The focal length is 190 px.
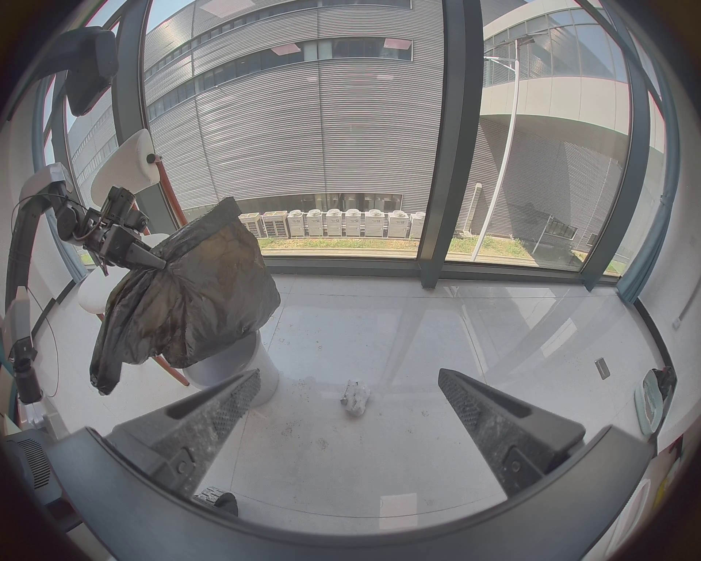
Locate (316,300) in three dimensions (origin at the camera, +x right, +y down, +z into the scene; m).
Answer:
(-0.149, 0.086, 0.855)

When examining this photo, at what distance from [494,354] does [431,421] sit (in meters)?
0.383

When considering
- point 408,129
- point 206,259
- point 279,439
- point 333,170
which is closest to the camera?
point 206,259

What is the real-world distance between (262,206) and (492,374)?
1227mm

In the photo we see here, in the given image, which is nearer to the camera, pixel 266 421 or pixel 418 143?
pixel 266 421

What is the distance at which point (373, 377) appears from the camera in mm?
593

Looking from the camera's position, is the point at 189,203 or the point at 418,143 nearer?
the point at 418,143

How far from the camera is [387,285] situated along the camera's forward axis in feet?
3.041

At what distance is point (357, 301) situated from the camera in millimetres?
853

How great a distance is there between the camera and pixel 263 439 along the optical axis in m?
0.430

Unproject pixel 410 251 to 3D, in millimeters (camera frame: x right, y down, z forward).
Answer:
(317, -160, 962)

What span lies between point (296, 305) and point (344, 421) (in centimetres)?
51.1

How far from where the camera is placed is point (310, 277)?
977 millimetres

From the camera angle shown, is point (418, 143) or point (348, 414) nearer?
point (348, 414)

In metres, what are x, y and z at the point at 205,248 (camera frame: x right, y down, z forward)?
(-0.227, -0.052, 0.254)

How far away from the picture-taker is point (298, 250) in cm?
100.3

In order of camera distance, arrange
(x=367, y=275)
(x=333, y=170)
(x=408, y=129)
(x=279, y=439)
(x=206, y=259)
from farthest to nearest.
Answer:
(x=367, y=275), (x=333, y=170), (x=408, y=129), (x=279, y=439), (x=206, y=259)

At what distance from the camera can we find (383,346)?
680mm

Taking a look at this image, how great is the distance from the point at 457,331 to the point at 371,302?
1.282 feet

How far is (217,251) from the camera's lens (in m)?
0.271

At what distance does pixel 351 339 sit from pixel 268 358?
311mm

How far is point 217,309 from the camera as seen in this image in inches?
10.80

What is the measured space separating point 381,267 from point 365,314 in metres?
0.271
